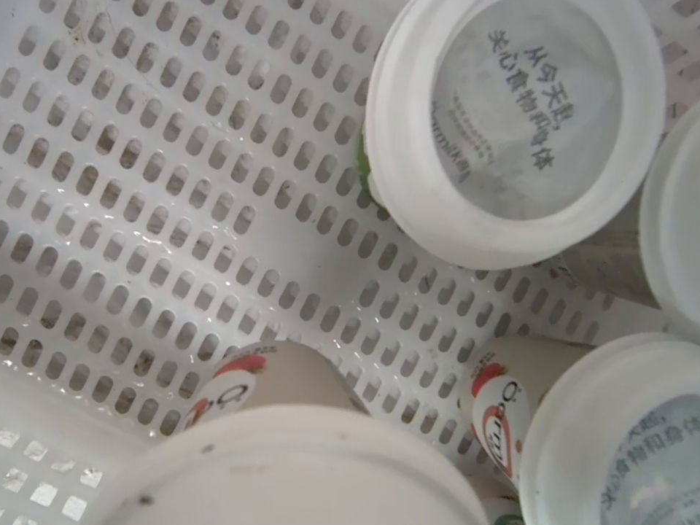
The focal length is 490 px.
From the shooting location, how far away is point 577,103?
12.4 centimetres

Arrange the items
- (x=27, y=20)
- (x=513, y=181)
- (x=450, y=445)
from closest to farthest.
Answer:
(x=513, y=181), (x=27, y=20), (x=450, y=445)

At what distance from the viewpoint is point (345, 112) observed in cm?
19.2

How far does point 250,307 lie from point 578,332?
0.453 ft

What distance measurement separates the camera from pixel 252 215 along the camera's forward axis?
0.190 metres

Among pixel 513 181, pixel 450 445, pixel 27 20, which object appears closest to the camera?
pixel 513 181

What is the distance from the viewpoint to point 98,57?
17.1 centimetres

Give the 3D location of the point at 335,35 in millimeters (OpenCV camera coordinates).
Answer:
(-7, -82, 194)

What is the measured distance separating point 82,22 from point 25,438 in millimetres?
141

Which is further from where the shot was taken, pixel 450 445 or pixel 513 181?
pixel 450 445

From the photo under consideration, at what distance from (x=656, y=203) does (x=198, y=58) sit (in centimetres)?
15.2

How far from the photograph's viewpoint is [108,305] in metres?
0.176

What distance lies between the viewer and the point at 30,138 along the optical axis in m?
0.167

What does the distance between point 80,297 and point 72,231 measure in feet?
0.076

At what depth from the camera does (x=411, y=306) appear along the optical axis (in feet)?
0.672

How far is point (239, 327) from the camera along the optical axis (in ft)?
0.613

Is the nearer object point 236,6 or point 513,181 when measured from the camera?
point 513,181

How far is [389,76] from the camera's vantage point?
0.118 meters

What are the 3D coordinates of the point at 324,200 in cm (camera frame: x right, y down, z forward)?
(-1.1, -2.2, 19.2)

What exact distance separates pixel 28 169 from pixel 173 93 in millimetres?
59

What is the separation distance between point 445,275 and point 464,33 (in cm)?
10.5

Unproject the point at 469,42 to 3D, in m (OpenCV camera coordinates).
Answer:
(0.026, -0.046, 0.117)

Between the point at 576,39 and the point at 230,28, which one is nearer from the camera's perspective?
the point at 576,39
